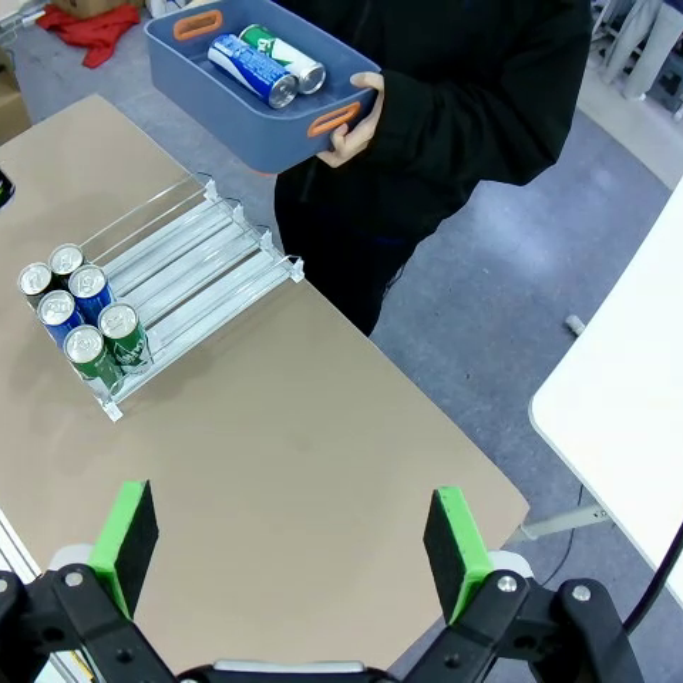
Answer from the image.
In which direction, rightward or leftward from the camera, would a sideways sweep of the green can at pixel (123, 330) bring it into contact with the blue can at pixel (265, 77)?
rightward

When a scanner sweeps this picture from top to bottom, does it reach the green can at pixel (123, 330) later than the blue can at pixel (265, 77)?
yes

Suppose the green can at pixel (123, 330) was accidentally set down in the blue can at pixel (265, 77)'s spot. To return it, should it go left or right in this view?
left

